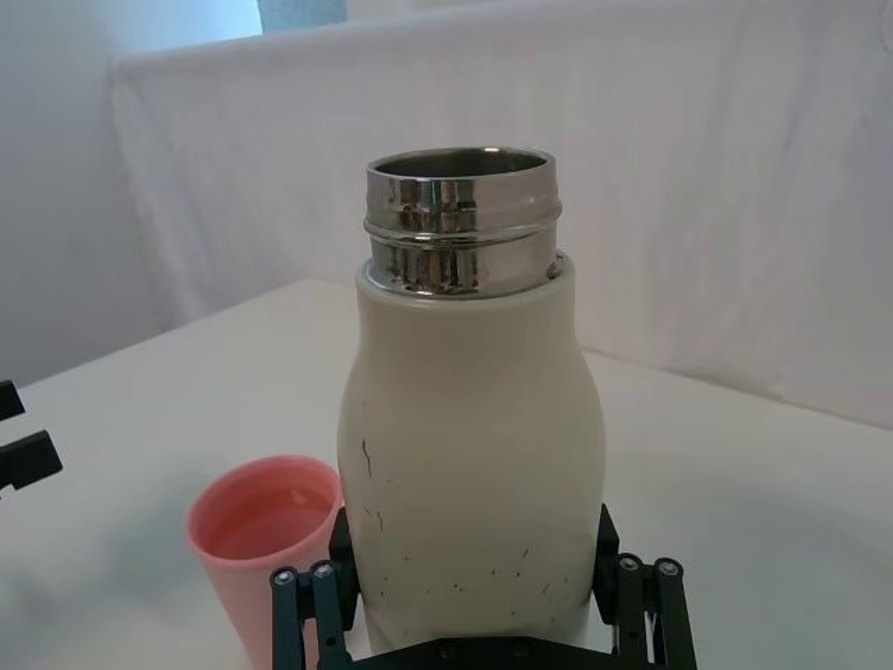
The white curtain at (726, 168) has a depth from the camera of 38.2 cm.
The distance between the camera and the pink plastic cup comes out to 27.2 cm.
